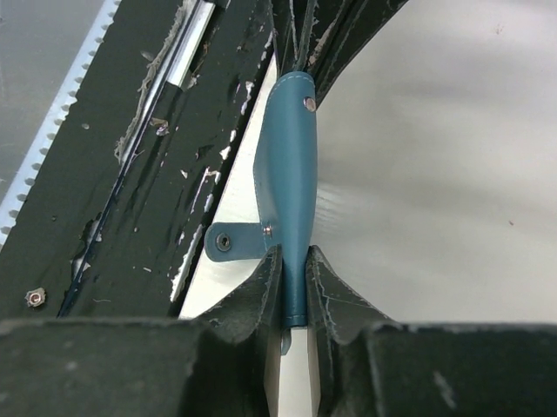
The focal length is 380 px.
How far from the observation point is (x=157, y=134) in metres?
0.248

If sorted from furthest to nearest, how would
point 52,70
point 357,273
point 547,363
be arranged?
point 52,70, point 357,273, point 547,363

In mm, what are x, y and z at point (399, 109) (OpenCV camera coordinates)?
(78, -64, 239)

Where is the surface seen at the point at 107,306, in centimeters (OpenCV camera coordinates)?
(-9.9, 5.7, 22.3)

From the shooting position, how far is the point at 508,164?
22.3 cm

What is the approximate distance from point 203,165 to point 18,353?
0.694ft

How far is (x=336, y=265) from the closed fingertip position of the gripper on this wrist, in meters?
0.076

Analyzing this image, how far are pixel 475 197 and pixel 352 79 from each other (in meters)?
0.109

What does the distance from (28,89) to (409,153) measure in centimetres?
25.7

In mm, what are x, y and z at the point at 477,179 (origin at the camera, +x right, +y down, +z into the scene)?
(122, -18, 223)

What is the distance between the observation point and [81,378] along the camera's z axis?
32 mm

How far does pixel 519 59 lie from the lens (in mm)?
240

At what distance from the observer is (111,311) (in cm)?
22.2

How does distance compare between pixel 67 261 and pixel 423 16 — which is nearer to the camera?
pixel 67 261

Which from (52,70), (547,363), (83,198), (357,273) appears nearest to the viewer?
(547,363)

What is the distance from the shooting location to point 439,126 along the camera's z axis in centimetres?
23.3

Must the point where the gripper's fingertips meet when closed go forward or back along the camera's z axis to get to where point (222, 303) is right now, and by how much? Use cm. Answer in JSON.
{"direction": "back", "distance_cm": 5.9}

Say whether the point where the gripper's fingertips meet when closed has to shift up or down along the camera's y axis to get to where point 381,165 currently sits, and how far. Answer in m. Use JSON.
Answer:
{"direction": "up", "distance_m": 0.044}

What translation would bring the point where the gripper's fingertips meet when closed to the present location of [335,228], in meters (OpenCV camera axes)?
(0.028, -0.005, 0.074)

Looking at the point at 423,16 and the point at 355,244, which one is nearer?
the point at 355,244

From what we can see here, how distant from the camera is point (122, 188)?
0.788 feet

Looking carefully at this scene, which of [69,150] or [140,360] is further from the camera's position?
[69,150]

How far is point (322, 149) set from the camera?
237mm

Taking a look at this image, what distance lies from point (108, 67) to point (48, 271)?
5.46 inches

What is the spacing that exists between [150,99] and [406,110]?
0.168 meters

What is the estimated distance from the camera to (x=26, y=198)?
242mm

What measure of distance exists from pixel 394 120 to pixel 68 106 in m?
0.215
